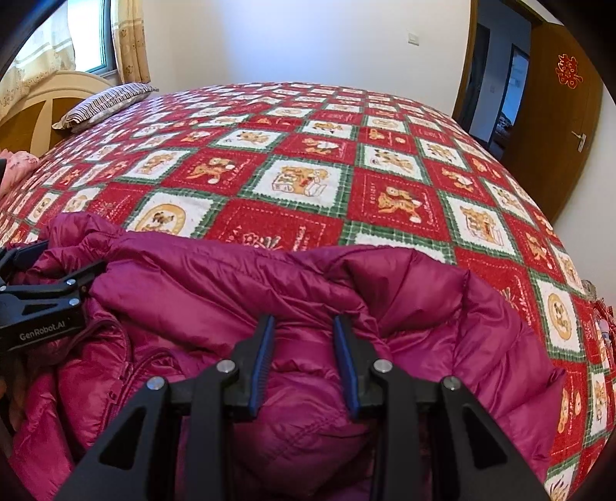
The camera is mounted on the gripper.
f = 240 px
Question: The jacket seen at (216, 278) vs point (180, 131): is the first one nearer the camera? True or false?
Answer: True

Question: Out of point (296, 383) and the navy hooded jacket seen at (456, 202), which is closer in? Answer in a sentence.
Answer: I can't answer that: there isn't a navy hooded jacket in the photo.

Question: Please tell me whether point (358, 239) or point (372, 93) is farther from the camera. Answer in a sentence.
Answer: Between point (358, 239) and point (372, 93), the more distant from the lens is point (372, 93).

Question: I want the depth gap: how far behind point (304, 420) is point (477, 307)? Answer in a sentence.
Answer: From the camera, point (477, 307) is more distant than point (304, 420) by 0.028 m.

